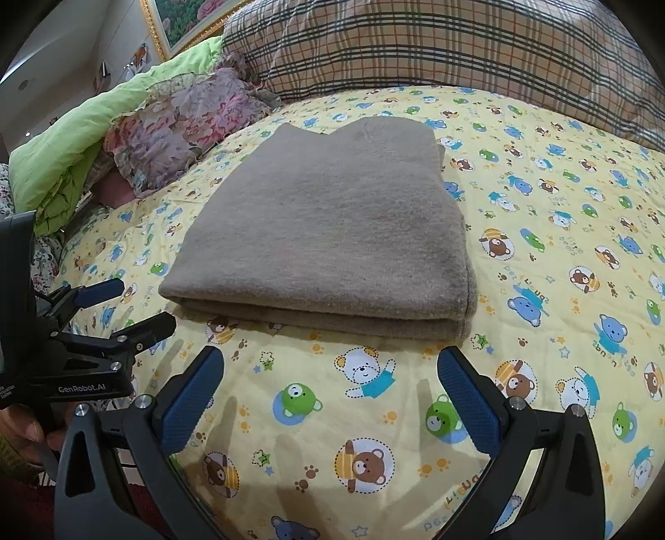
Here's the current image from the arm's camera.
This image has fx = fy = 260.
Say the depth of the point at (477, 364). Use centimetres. Roughly 13 centimeters
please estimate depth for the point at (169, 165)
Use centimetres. Roughly 45 centimeters
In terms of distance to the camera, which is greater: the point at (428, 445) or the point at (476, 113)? The point at (476, 113)
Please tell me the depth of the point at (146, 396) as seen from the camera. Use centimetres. Roughly 6 centimeters
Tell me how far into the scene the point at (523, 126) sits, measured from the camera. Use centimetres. Roughly 27 centimeters
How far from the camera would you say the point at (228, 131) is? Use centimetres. Roughly 50 centimeters
